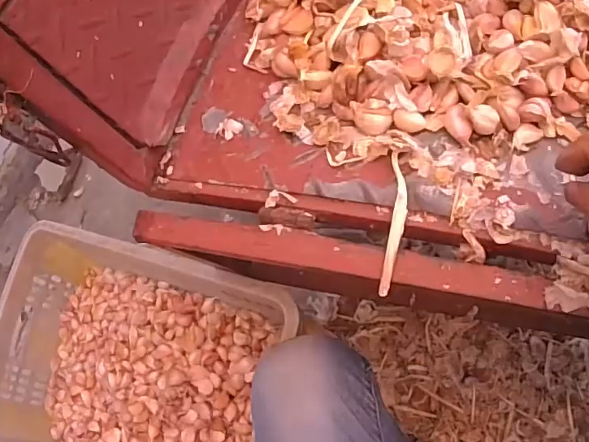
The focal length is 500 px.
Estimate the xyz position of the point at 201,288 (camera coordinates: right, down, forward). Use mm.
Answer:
(-137, 94, 715)

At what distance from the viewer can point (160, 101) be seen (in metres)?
0.435

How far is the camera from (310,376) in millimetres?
413

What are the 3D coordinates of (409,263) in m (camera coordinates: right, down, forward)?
(0.083, 0.031, 0.352)

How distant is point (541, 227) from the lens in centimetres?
32.6

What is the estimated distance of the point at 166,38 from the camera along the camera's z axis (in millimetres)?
433

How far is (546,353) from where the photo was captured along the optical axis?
58.6cm

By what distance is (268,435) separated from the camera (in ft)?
1.343

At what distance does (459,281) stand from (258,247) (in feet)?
0.505

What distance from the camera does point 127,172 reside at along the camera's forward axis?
41.8 cm

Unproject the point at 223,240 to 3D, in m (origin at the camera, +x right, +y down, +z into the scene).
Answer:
(-0.057, 0.015, 0.397)

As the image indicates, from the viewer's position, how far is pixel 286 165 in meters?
0.410

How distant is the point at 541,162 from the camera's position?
34.4 cm

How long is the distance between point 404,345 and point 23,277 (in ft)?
2.203
